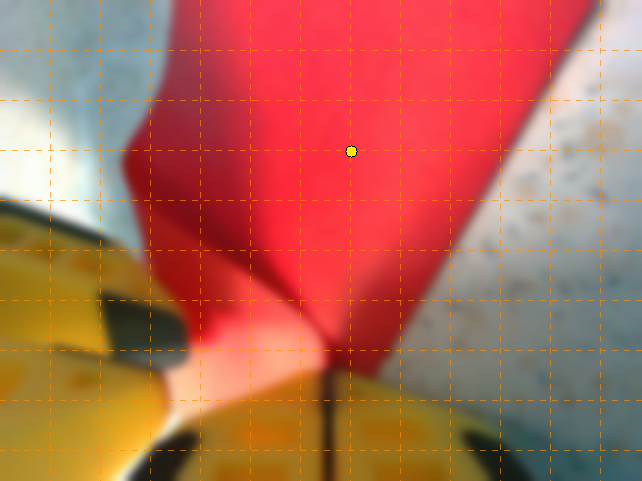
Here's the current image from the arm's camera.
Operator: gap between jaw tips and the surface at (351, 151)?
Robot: It's 2.2 in.
